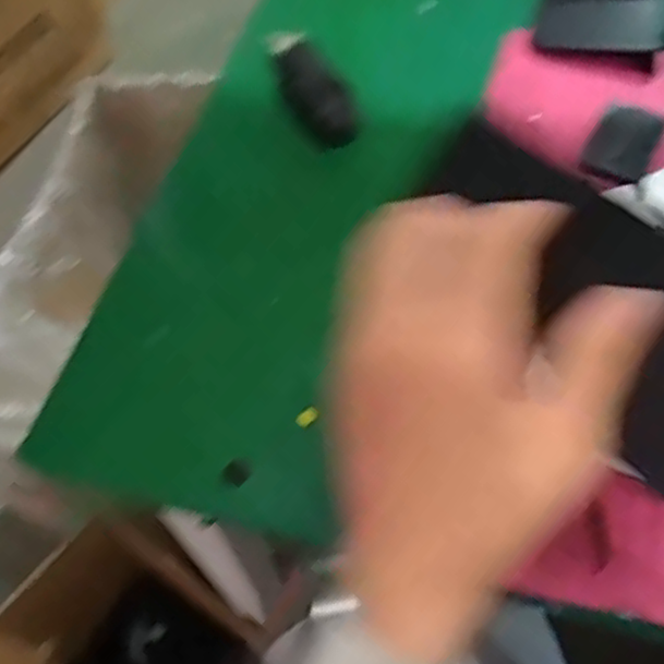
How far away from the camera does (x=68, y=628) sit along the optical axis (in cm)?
91.9

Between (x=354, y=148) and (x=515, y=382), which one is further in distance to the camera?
(x=354, y=148)

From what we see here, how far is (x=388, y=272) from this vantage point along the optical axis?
0.232 m

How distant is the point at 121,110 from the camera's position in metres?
1.017

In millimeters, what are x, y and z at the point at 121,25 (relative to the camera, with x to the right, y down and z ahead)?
(-490, -713, 1800)

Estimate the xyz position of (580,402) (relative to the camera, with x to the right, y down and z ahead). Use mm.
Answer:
(75, 21, 226)

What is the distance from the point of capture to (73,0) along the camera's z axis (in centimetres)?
154.1

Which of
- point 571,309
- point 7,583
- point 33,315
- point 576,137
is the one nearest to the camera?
point 571,309

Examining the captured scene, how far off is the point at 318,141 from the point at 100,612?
0.763m

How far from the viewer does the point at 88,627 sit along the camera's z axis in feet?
3.086

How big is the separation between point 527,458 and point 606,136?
0.759 ft

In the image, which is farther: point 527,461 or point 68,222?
point 68,222

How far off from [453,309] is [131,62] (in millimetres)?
1834

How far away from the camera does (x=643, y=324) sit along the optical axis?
0.759ft

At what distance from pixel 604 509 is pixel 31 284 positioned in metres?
0.773

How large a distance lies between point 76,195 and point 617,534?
0.841m

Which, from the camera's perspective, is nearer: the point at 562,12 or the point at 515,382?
the point at 515,382

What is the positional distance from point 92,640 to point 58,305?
41.6 centimetres

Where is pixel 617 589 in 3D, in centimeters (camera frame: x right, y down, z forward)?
(11.0, 9.9, 28.7)

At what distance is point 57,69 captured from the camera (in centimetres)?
157.1

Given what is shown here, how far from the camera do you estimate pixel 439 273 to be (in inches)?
9.01

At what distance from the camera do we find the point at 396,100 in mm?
631

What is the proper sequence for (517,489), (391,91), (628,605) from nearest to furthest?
1. (517,489)
2. (628,605)
3. (391,91)
